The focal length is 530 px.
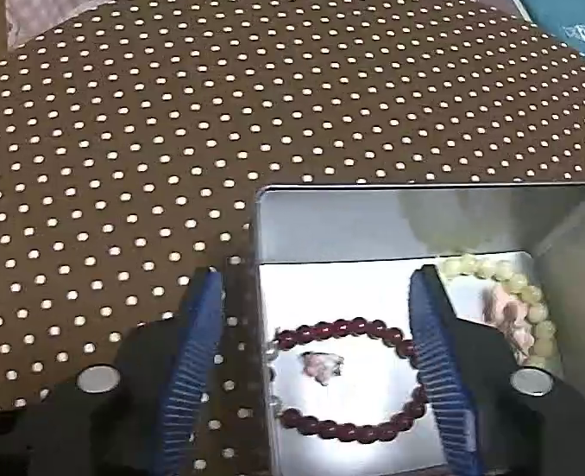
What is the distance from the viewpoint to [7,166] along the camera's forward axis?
0.235 meters

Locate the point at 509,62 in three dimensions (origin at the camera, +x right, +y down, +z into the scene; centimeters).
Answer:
(14.5, -11.3, 32.1)

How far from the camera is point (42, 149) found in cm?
24.3

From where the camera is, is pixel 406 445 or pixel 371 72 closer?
pixel 406 445

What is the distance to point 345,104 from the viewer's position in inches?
11.12

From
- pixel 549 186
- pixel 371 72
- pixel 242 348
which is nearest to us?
pixel 549 186

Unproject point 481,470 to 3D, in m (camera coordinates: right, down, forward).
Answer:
(0.027, 0.036, 0.071)

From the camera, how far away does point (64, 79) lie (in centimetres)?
26.2

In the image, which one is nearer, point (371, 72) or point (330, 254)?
point (330, 254)

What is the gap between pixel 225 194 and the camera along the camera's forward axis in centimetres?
24.8

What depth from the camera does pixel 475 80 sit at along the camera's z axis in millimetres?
306

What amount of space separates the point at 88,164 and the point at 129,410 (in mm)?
191

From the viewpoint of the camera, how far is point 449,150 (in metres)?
0.279

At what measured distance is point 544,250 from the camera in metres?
0.238

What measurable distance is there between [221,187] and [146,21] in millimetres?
123

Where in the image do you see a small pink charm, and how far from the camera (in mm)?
(321, 364), 215 mm

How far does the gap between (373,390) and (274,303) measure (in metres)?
0.055

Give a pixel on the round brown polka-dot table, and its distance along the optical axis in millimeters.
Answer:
(108, 119), 256 millimeters

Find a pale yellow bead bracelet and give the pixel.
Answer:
(530, 298)

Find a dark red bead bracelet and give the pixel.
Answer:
(348, 419)

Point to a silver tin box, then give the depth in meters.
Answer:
[584, 224], 0.208 meters
